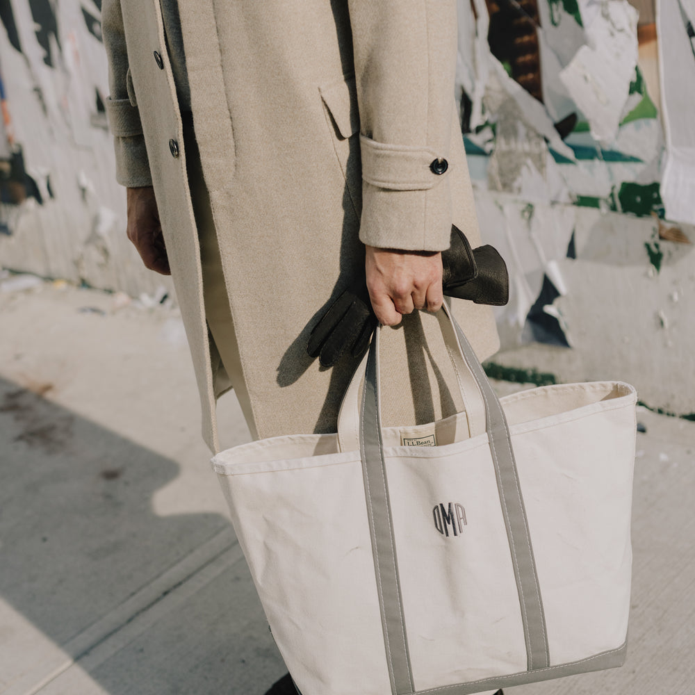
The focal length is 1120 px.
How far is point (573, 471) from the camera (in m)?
1.413
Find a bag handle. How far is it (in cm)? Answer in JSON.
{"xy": [461, 381], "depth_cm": 145.6}
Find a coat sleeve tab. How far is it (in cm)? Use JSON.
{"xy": [399, 165], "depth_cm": 137.3}
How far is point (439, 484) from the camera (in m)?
1.396
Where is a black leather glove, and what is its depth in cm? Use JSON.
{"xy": [363, 322], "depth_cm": 143.9}
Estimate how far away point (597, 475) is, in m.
1.419
